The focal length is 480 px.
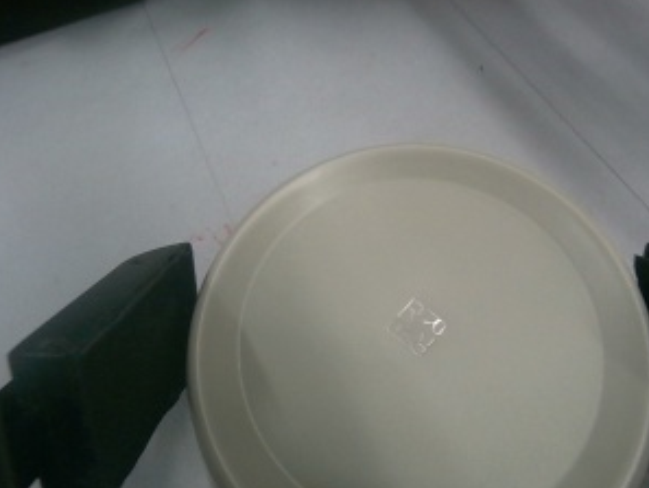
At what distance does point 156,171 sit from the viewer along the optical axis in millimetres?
129

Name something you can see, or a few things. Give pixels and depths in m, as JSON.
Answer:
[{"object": "lid", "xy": [422, 335], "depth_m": 0.081}]

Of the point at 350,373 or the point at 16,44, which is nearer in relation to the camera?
the point at 350,373

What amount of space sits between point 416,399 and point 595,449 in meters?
0.028

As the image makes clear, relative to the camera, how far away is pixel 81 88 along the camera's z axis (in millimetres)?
147

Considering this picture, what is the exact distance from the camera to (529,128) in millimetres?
123

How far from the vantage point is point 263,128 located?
0.436 feet

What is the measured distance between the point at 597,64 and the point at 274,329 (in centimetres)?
12.1

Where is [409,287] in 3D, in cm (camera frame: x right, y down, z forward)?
(1.6, 0.8, 8.5)

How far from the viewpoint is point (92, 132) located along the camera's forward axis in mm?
138

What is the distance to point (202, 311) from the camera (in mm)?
79

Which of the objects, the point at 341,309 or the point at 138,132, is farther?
the point at 138,132

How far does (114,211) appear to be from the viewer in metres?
0.124

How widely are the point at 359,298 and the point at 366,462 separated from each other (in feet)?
0.088

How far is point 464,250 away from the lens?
0.287ft

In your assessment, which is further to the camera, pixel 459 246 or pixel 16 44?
pixel 16 44

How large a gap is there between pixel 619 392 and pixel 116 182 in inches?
4.82

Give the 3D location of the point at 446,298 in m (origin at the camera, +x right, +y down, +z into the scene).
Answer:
(0.022, 0.010, 0.084)
